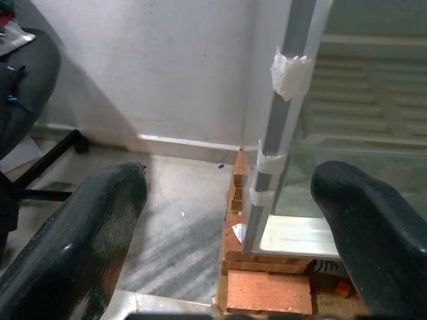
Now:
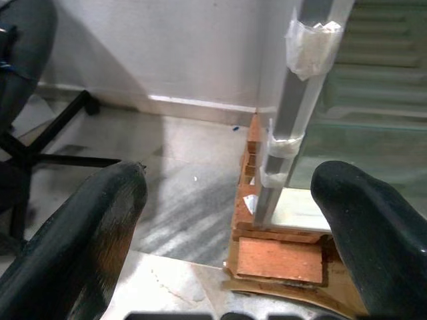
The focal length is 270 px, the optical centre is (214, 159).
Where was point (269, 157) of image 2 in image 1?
[259, 174]
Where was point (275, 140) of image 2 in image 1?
[264, 156]
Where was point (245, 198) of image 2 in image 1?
[233, 227]
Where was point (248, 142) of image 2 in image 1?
[234, 176]
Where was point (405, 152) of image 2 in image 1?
[375, 175]
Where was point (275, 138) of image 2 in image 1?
[264, 154]
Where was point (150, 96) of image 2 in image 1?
[140, 135]
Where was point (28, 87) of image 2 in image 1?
[31, 118]
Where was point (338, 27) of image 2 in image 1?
[310, 60]
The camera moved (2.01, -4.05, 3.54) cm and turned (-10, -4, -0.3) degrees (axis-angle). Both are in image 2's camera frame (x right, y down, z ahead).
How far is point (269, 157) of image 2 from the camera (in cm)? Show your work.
Match in image 1: (259, 174)
Lens distortion: small
Corrected for the turn = (259, 174) rotated by (10, 4, 0.3) degrees = (279, 127)
Disparity in y = 127 - 157 = -30 px
Pixels from centre = 127 - 159 = -32 px
Depth = (focal length · move down - pixels from centre · move ahead) / disparity = (270 · (-4.05) - (-32) · 3.54) / (-30) = (-1093.5 - (-113.28)) / (-30) = -980.22 / (-30) = 32.7 cm
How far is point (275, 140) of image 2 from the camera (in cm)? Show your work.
Match in image 1: (264, 156)
Lens distortion: small
Corrected for the turn = (264, 156) rotated by (10, 4, 0.3) degrees = (285, 108)
Disparity in y = 108 - 140 = -32 px
Pixels from centre = 108 - 159 = -51 px
Depth = (focal length · move down - pixels from centre · move ahead) / disparity = (270 · (-4.05) - (-51) · 3.54) / (-32) = (-1093.5 - (-180.54)) / (-32) = -912.96 / (-32) = 28.5 cm
